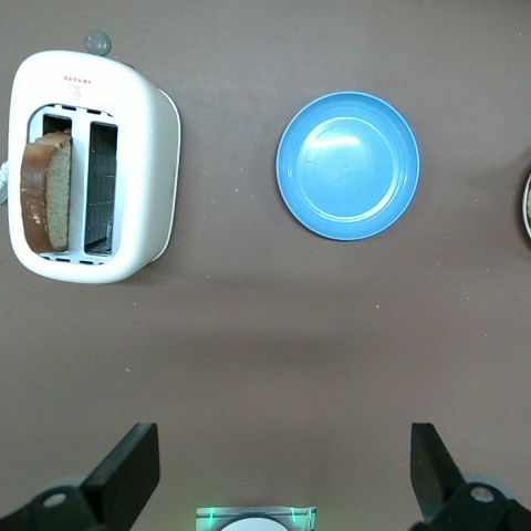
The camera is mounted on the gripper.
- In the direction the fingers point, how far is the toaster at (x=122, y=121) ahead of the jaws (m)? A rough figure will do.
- About 0.26 m
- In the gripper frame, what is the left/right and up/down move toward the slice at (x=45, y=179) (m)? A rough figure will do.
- Left: 0.21 m; up: 0.12 m
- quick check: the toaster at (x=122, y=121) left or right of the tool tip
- Left
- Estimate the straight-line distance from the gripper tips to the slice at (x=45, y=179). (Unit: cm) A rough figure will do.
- About 32 cm
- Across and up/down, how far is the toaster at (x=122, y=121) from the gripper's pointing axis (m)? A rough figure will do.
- Left: 0.17 m; up: 0.18 m
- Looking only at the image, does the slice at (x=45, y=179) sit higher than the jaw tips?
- Yes
